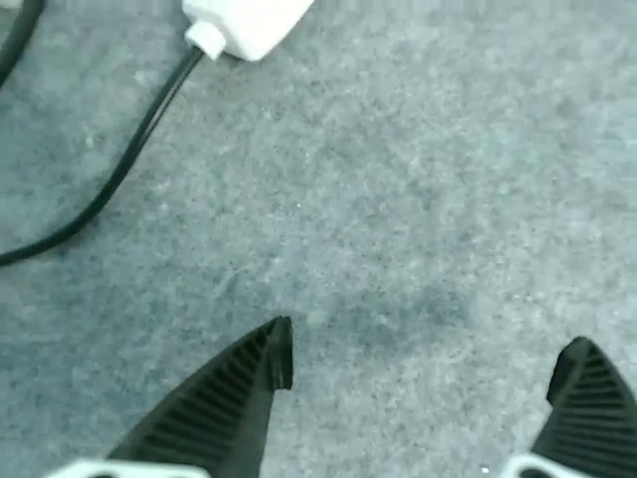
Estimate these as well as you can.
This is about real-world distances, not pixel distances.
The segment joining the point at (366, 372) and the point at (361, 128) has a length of 3.1 inches.
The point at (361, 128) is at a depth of 5.9 inches.
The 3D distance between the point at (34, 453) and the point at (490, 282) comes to 6.0 inches.
